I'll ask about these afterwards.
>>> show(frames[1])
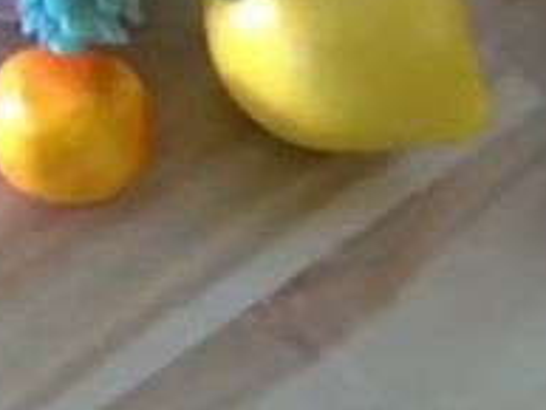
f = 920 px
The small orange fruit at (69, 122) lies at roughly 17 cm from the camera.
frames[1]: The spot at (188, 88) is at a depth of 21 cm.
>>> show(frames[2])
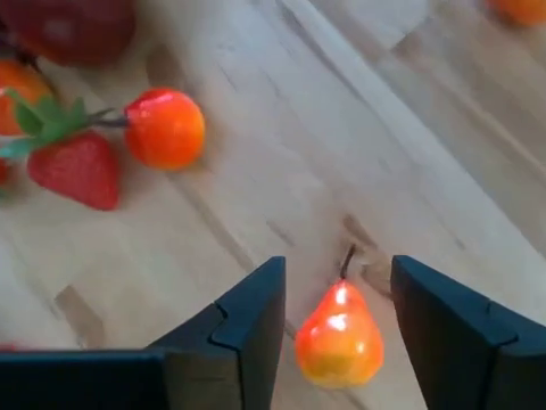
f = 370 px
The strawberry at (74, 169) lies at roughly 15 cm from the camera.
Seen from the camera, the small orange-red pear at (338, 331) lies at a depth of 12 cm.
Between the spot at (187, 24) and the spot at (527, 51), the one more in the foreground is the spot at (527, 51).
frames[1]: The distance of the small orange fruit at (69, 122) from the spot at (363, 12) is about 6 cm.
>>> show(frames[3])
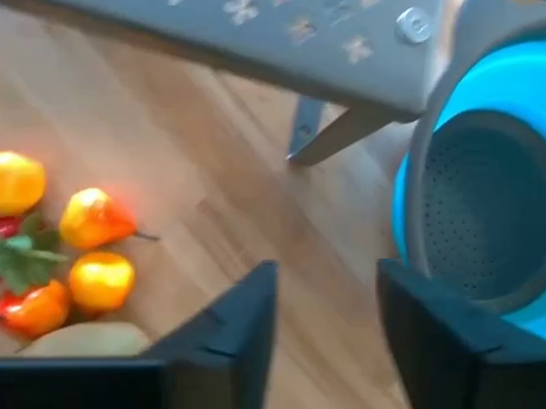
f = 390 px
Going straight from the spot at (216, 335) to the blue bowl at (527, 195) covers 27 cm.
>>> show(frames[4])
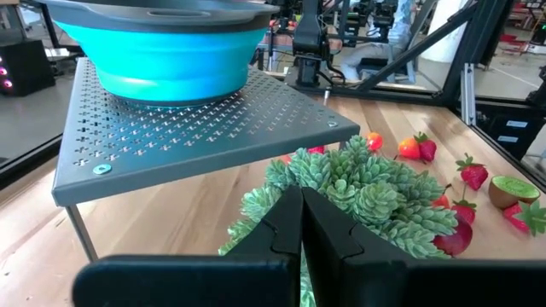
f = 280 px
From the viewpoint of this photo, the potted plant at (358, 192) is 16 cm away.
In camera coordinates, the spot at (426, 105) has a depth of 78 cm.
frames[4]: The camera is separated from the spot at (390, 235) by 15 cm.
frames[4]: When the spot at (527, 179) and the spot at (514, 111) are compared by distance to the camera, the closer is the spot at (527, 179).
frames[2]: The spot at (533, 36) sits 13 cm from the camera.
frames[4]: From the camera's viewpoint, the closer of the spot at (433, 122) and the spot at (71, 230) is the spot at (71, 230).
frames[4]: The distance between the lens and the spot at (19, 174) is 39 cm.
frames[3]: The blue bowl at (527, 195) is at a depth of 26 cm.
